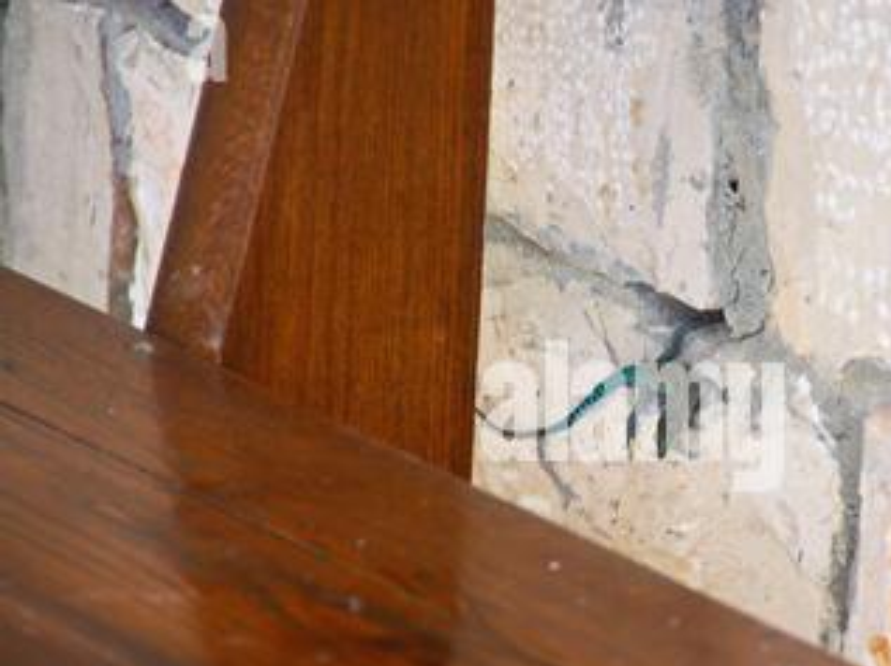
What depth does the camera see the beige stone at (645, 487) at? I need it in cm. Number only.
260.4
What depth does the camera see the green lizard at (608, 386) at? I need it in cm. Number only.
261.2
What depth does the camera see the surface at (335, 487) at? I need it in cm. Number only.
178.7
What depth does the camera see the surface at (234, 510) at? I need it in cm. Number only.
177.2
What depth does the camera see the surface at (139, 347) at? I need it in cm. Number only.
198.8
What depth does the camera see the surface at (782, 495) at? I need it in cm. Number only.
248.0
